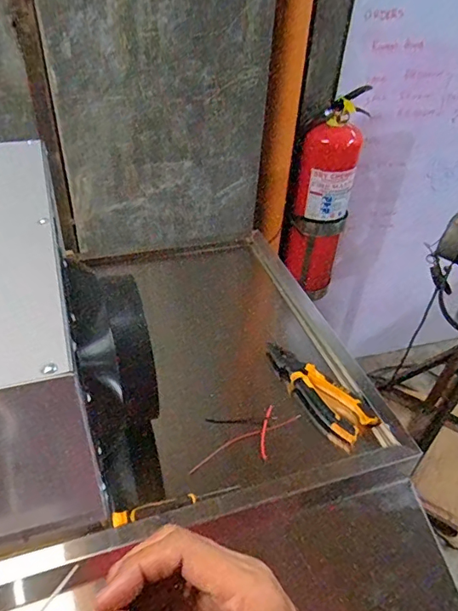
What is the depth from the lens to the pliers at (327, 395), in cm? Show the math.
Edges: (269, 342), (357, 440)
Physical size across the line of sight ≈ 16.4 cm
Size in pixels = sqrt((357 - 269)^2 + (440 - 342)^2) = 132 px
Focal length ≈ 480 px
Depth = focal length * physical size / size in pixels = 480 * 16.4 / 132 = 59.6 cm
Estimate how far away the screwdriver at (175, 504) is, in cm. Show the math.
Edges: (111, 521), (239, 486)
Physical size across the line of sight ≈ 13.0 cm
Size in pixels = sqrt((239 - 111)^2 + (521 - 486)^2) = 133 px
Depth = focal length * physical size / size in pixels = 480 * 13.0 / 133 = 46.9 cm
